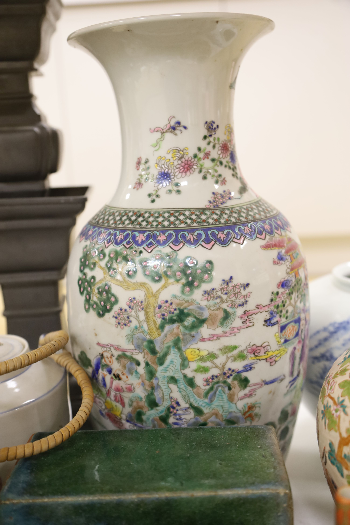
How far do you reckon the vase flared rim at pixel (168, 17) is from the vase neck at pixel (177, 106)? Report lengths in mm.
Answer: About 89 millimetres.
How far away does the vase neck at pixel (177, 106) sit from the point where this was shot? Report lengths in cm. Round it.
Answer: About 71 centimetres.
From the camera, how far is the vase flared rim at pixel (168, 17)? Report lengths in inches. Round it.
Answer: About 25 inches.
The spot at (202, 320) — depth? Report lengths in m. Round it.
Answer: About 0.68 metres.
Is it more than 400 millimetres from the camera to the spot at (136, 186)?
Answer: Yep.
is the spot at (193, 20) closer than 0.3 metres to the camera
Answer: Nope.
